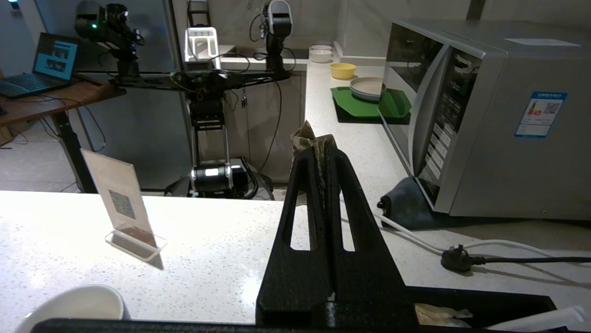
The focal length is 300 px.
**Less than 1 m from the camera: is that where pixel <555, 210> is? Answer yes or no.**
yes

**Pixel <141, 132> closer than 3 m to the lens? Answer yes or no.**
yes

**How far is pixel <539, 173> from where the picture was taken? Reply in plain English.**
The camera is 0.44 m from pixel <539, 173>.

